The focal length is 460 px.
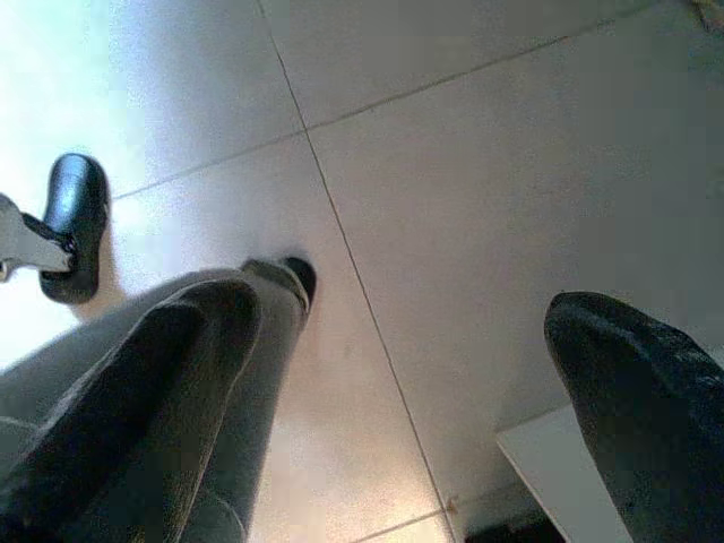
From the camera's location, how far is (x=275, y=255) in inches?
23.86

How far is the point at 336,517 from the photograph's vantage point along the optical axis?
26.04 inches

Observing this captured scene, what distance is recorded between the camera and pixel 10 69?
0.564 m

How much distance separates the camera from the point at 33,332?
0.611m

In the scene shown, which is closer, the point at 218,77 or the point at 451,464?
the point at 218,77

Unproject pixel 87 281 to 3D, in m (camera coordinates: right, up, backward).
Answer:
(-0.364, -0.022, -0.602)

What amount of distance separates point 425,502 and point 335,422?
0.184 m

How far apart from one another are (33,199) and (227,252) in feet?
0.835

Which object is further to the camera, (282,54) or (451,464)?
(451,464)

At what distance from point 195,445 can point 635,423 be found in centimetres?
7.2

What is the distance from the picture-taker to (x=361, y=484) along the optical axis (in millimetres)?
655

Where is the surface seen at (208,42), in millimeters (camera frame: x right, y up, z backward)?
(-192, 279, -568)

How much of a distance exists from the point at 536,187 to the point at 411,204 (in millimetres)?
171

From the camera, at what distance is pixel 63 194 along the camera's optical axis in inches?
22.76

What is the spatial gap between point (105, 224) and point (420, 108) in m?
0.439

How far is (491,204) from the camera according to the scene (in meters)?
0.609

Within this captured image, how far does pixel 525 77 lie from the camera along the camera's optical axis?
591 mm

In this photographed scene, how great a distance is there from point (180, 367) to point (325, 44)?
0.585 m

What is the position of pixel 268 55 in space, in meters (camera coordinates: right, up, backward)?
(-0.117, 0.263, -0.572)

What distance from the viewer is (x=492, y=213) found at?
2.003 feet
